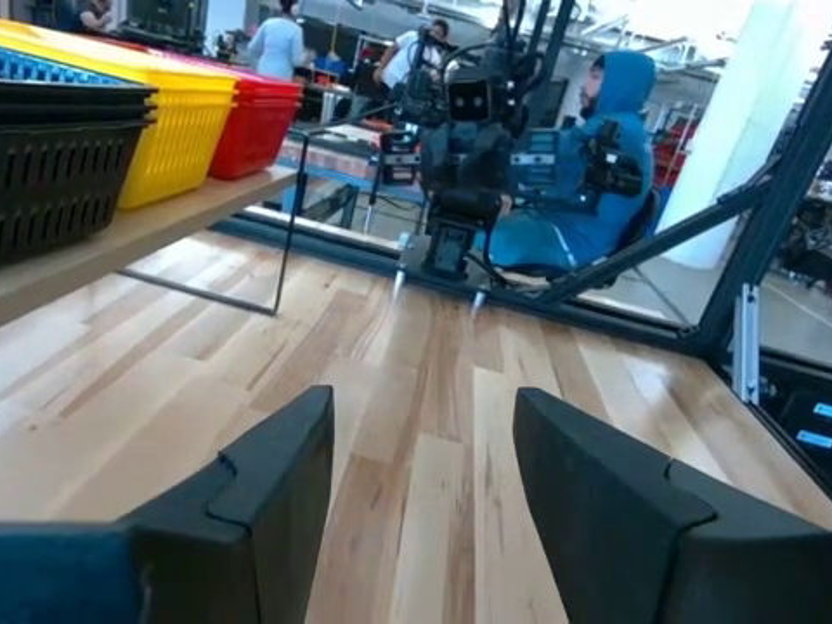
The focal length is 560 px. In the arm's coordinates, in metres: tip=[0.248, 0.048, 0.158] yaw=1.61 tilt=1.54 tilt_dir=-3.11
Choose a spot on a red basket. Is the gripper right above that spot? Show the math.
Red basket: pixel (259, 123)
Where the gripper would land: below the picture
Gap right in the picture ≈ -0.109 m
Gap up in the picture ≈ 0.340 m
Picture right, in the arm's axes = (cos(yaw), sin(yaw)) = (cos(1.61), sin(1.61)) = (-0.039, 0.999)
Picture up, in the arm's axes = (-sin(yaw), cos(yaw)) = (-0.999, -0.039)
Move = gap right * picture right + gap up * picture up = -0.109 * (-0.039, 0.999) + 0.340 * (-0.999, -0.039) = (-0.335, -0.122) m
Goal = tip + move = (0.248, 0.048) + (-0.335, -0.122) = (-0.087, -0.074) m
Length of the move = sqrt((-0.335)^2 + (-0.122)^2) = 0.357 m
Lined up (within 0.02 m)? 0.357 >= 0.02, so no
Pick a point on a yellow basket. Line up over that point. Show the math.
Yellow basket: pixel (193, 97)
Where the gripper would land: below the picture
Gap right in the picture ≈ -0.125 m
Gap up in the picture ≈ 0.232 m
Picture right, in the arm's axes = (cos(yaw), sin(yaw)) = (cos(1.61), sin(1.61)) = (-0.039, 0.999)
Picture up, in the arm's axes = (-sin(yaw), cos(yaw)) = (-0.999, -0.039)
Move = gap right * picture right + gap up * picture up = -0.125 * (-0.039, 0.999) + 0.232 * (-0.999, -0.039) = (-0.227, -0.134) m
Goal = tip + move = (0.248, 0.048) + (-0.227, -0.134) = (0.021, -0.086) m
Length of the move = sqrt((-0.227)^2 + (-0.134)^2) = 0.264 m
Lined up before moving (within 0.02 m)? 0.264 >= 0.02, so no
